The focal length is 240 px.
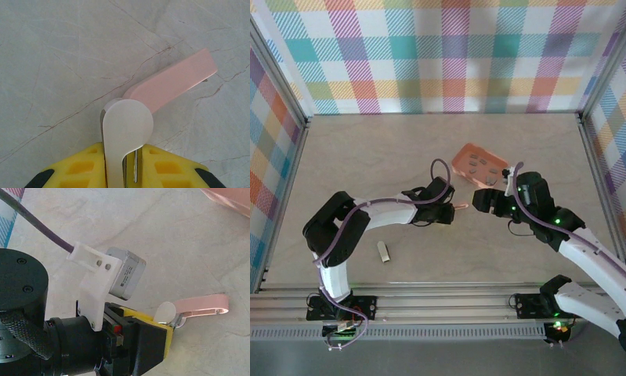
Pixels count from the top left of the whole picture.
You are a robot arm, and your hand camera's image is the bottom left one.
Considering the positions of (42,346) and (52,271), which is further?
(52,271)

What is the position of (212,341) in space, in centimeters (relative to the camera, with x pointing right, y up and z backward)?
(9.8, -6.6, -26.9)

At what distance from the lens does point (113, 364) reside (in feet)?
0.669

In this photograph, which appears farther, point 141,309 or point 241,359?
point 141,309

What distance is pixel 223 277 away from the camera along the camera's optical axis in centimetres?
28.6

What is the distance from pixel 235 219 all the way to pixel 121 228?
0.613ft

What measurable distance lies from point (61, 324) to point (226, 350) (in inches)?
6.86

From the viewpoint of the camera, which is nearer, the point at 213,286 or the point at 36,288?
the point at 36,288

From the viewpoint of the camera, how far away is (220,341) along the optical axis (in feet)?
0.869

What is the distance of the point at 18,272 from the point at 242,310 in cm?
22.5

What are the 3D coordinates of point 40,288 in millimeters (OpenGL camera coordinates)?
(-53, -4, -151)

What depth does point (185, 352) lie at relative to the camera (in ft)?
0.930

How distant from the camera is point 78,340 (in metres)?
0.210

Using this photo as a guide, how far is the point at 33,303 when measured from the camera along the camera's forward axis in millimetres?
142

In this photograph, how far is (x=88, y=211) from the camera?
499 mm

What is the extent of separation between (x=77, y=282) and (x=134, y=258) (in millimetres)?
249

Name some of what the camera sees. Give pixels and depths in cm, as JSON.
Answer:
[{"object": "salmon tray", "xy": [244, 197], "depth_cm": 30.1}, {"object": "stapler", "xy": [203, 306], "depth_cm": 26.1}]

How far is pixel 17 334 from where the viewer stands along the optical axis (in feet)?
0.470
